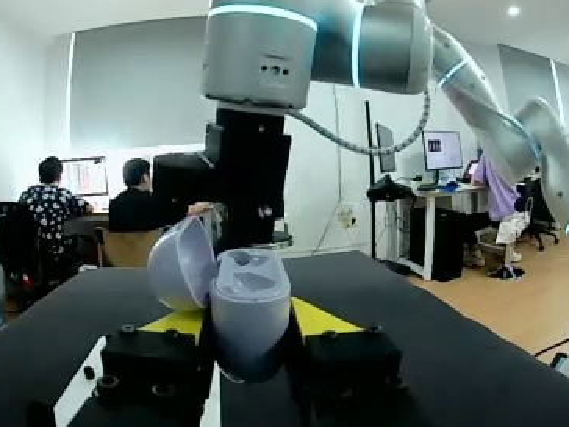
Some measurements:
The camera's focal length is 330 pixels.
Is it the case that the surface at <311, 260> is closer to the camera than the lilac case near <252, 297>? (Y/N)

N

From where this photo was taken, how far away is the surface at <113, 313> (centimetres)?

It's about 46.1 centimetres away.

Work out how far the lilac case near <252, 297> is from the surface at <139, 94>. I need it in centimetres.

Best guess: 310.4 centimetres.

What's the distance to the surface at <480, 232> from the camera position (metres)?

2.470 metres or so.

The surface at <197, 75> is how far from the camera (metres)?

Roughly 2.754 metres from the viewpoint.

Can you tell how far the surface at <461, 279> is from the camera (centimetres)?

Looks like 223.8 centimetres.

